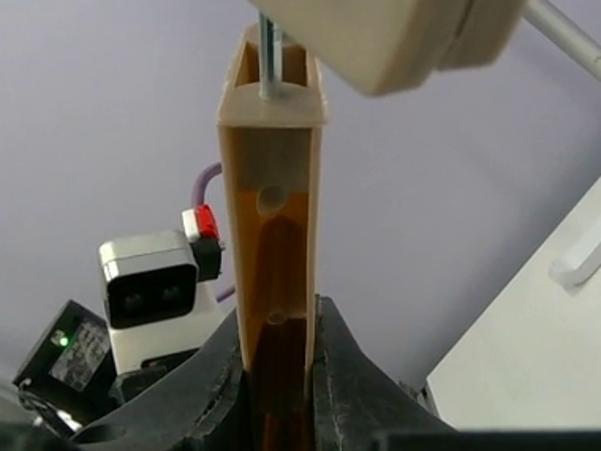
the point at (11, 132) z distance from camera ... 0.73 metres.
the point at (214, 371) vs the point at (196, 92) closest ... The point at (214, 371).
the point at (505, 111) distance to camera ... 0.73 metres.
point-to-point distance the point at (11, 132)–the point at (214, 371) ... 0.72 metres.
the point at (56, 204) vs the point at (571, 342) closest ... The point at (571, 342).
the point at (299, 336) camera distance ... 0.10 metres.
